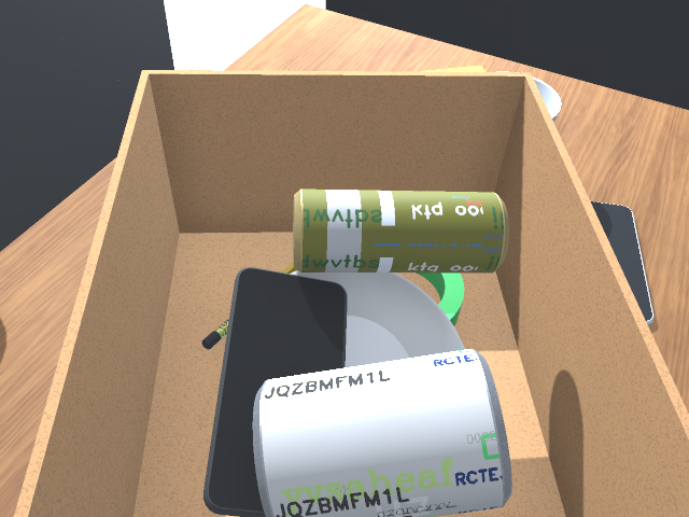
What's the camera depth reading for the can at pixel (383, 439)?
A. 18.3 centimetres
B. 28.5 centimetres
B
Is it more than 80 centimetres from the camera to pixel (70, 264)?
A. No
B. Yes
A
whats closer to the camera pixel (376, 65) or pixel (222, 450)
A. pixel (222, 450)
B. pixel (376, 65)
A
